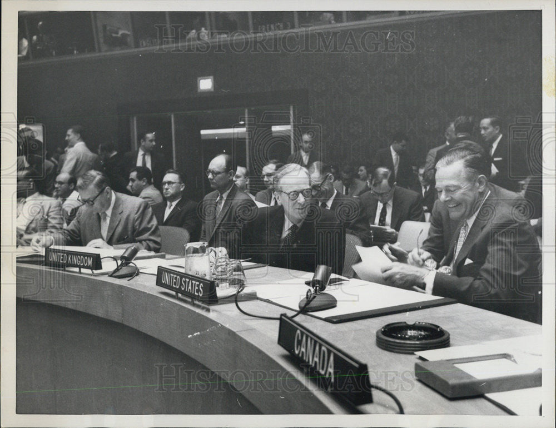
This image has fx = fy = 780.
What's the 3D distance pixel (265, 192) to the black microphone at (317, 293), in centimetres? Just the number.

53

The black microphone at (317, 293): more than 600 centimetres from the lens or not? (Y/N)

N

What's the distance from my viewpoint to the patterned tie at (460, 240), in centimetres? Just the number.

296

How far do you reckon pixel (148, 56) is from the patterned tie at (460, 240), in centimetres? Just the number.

140

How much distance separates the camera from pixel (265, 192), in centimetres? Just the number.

306

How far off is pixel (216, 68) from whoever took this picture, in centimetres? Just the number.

305

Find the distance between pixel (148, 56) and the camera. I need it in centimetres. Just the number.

307

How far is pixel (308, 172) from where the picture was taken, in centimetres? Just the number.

302

